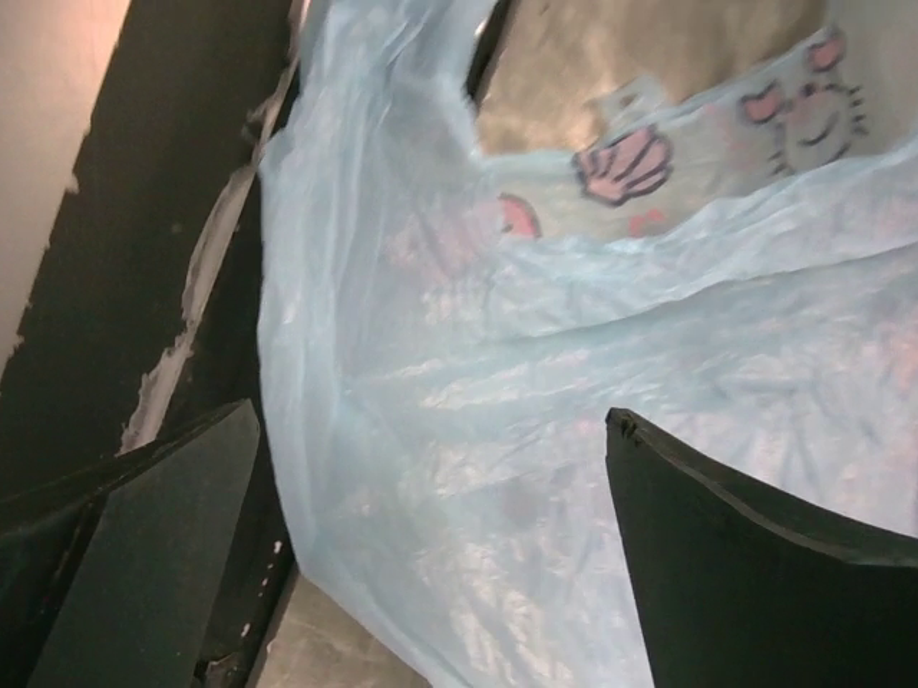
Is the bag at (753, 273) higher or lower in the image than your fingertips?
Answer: higher
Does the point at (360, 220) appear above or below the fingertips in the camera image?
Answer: above
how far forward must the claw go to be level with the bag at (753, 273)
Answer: 126 millimetres
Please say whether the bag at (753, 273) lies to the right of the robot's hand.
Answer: yes
